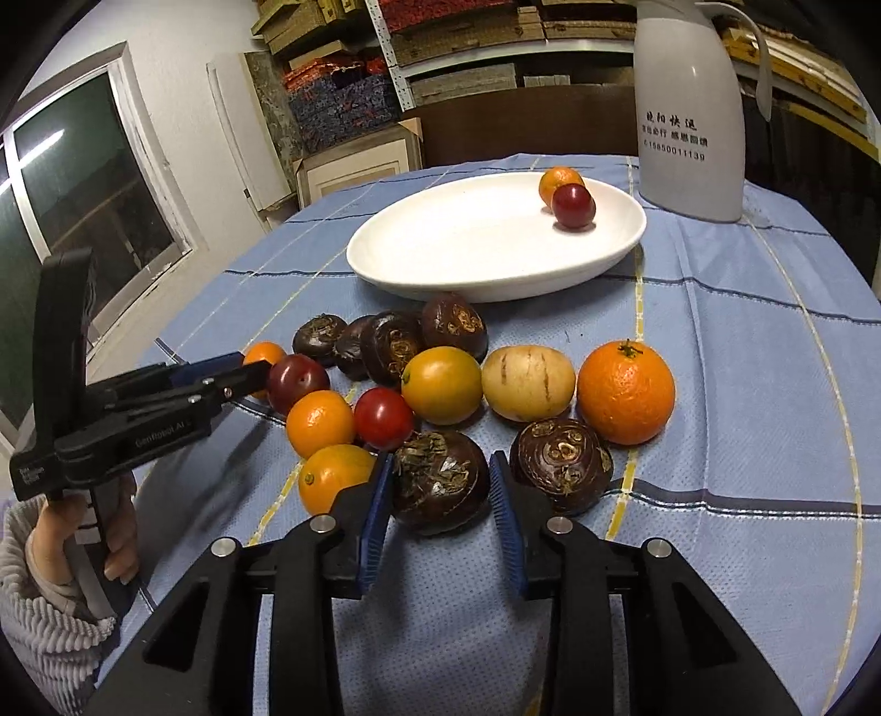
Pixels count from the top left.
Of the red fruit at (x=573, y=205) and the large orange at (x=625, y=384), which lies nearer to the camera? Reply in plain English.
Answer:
Measured from the camera, the closer of the red fruit at (x=573, y=205) and the large orange at (x=625, y=384) is the large orange.
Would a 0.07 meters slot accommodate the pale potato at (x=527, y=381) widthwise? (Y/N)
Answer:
Y
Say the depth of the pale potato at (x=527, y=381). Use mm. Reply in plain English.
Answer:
The pale potato at (x=527, y=381) appears at a camera distance of 130 millimeters.
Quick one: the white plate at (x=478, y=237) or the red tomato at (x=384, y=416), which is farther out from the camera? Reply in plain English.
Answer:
In terms of distance to the camera, between the red tomato at (x=384, y=416) and the white plate at (x=478, y=237) the larger belongs to the white plate.
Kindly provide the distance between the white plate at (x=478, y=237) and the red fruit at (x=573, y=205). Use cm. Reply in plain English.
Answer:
Straight-line distance, the white plate at (x=478, y=237) to the red fruit at (x=573, y=205): 9.4 centimeters.
